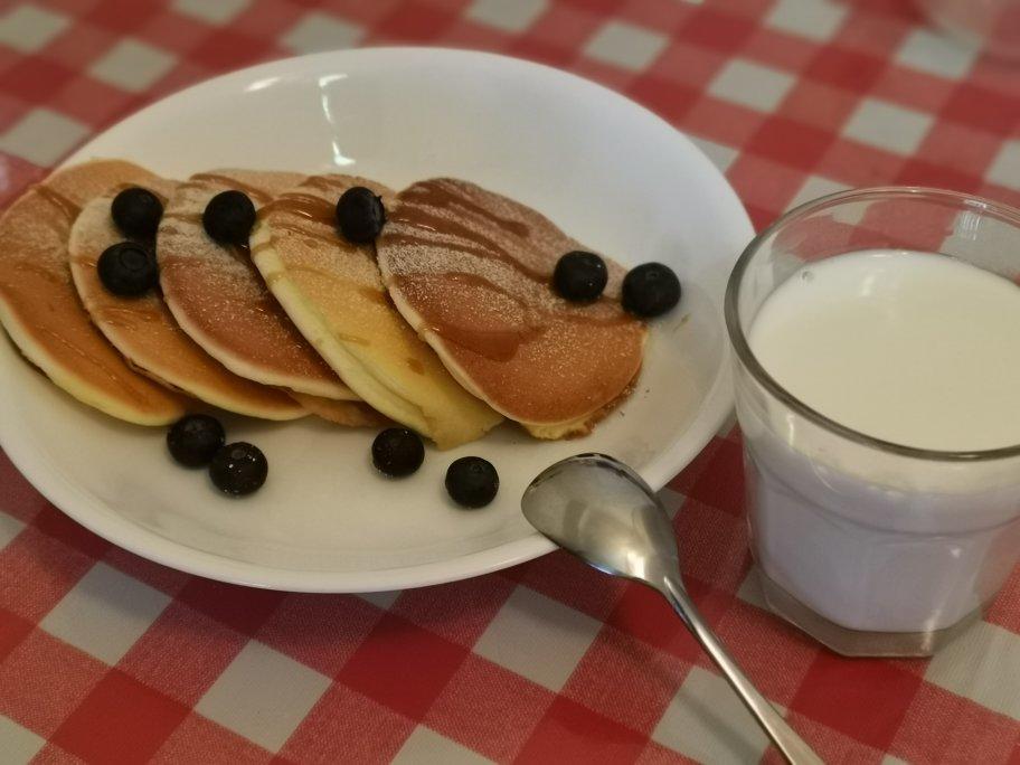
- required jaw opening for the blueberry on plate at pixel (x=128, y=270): 15 mm
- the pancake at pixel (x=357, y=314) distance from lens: 438 mm
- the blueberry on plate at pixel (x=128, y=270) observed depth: 445 mm
